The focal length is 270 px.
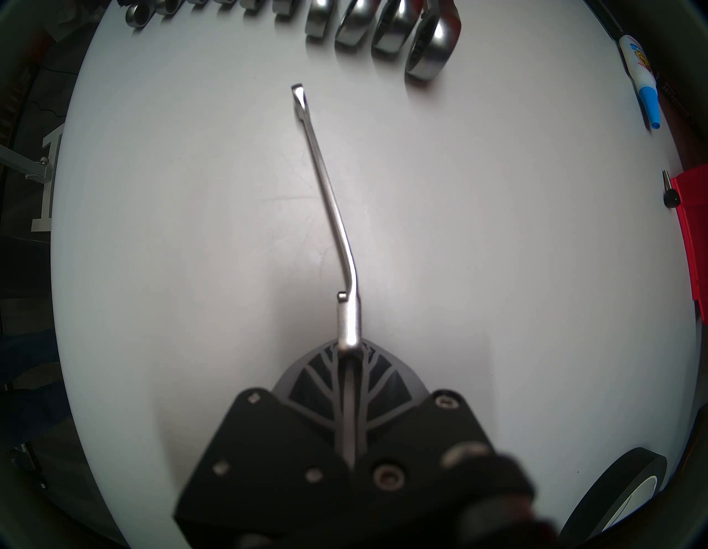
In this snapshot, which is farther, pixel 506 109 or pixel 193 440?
pixel 506 109

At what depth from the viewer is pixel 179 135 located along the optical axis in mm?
118

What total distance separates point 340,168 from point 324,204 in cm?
1.9

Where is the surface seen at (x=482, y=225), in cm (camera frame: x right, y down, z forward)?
(6.5, -2.3, 12.8)

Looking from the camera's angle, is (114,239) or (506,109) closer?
(114,239)

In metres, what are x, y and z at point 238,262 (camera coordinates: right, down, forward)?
(-0.049, -0.004, 0.117)

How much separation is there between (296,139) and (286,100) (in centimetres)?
2.2

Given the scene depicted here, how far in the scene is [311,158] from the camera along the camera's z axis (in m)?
0.123

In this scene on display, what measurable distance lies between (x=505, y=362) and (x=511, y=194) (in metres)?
0.084

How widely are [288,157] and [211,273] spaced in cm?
6.3

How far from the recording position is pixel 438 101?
0.426ft

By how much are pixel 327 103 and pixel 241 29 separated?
0.232 feet

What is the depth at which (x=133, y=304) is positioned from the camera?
112 millimetres

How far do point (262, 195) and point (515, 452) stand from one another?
0.591ft

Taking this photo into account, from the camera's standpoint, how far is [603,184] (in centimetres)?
13.7

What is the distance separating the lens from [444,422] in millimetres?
62

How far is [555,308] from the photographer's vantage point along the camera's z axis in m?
0.129

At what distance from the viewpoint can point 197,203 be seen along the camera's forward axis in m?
0.117

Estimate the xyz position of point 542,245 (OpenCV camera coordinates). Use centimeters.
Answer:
(10.1, -1.4, 13.0)

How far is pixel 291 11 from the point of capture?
12.0cm
